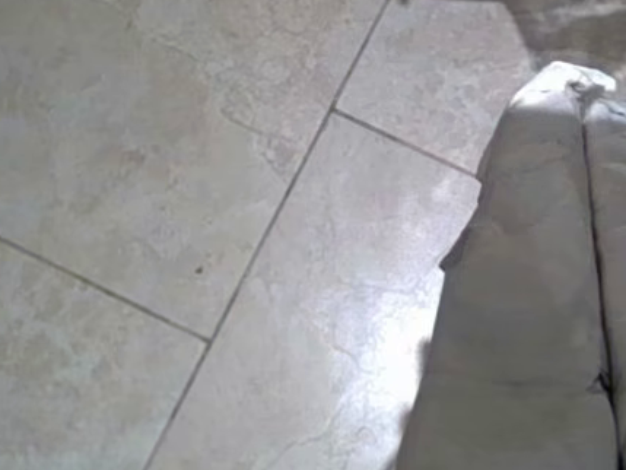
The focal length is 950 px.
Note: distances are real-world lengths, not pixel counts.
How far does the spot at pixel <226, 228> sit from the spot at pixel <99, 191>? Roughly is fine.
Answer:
4 in
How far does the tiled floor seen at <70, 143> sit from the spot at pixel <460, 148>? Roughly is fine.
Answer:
13 in
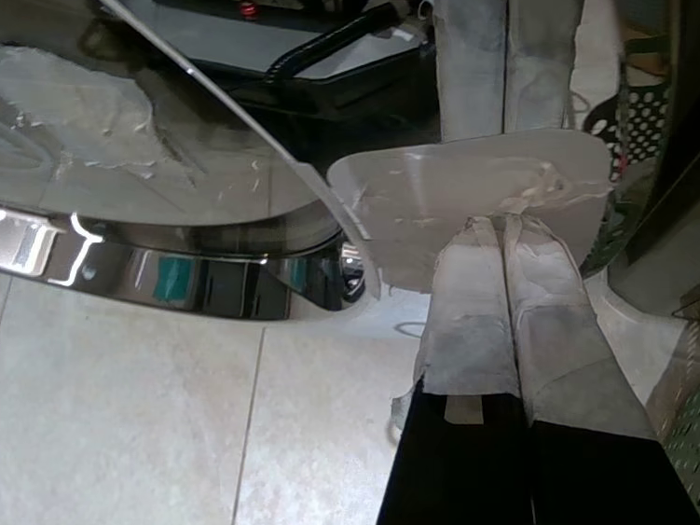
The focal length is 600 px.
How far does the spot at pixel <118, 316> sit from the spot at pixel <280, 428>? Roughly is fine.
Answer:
10 in
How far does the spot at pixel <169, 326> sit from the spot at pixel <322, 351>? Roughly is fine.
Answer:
8 in
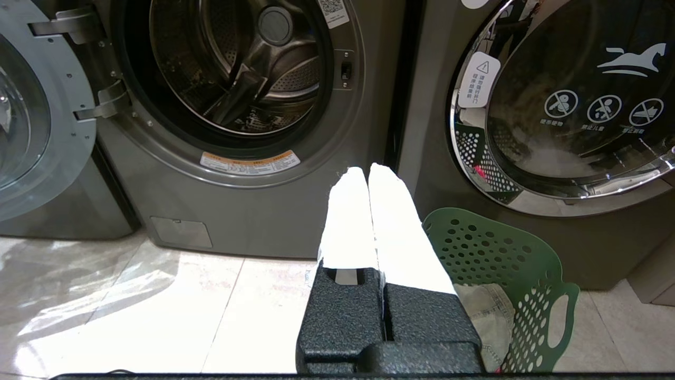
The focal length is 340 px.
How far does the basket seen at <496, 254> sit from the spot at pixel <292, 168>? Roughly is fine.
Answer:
20 in
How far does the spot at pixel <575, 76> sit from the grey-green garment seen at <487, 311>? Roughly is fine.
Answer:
20 in
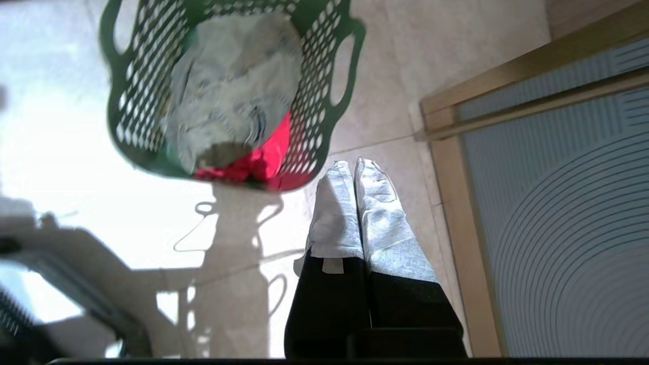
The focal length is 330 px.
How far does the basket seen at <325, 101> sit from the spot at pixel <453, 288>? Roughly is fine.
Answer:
27 in
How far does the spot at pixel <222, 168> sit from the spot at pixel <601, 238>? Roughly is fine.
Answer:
26 in
